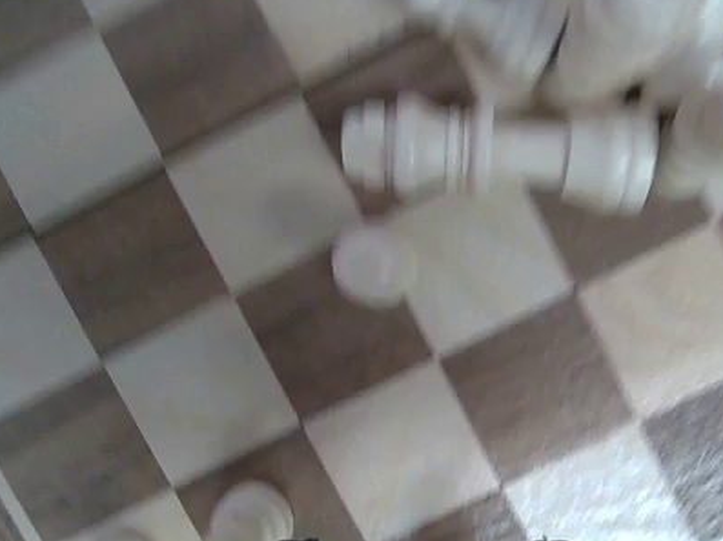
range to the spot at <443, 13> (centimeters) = 12.8
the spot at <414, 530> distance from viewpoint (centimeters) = 14.5
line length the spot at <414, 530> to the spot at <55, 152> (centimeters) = 10.7
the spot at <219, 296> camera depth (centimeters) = 14.8
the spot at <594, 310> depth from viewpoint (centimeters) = 14.0
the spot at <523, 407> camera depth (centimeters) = 14.2
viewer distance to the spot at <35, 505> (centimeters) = 15.3
